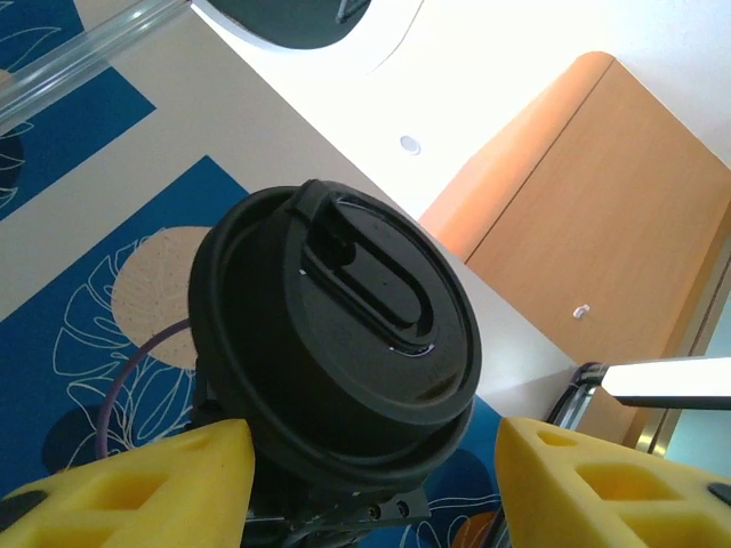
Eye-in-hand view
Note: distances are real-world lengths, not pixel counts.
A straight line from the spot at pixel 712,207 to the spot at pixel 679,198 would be 14 cm long.
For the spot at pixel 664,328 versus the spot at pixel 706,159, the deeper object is the spot at pixel 706,159.
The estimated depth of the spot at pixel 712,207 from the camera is 138 cm.
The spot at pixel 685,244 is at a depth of 131 cm.
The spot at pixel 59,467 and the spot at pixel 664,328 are 136 cm apart.
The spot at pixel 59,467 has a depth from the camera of 59 cm.
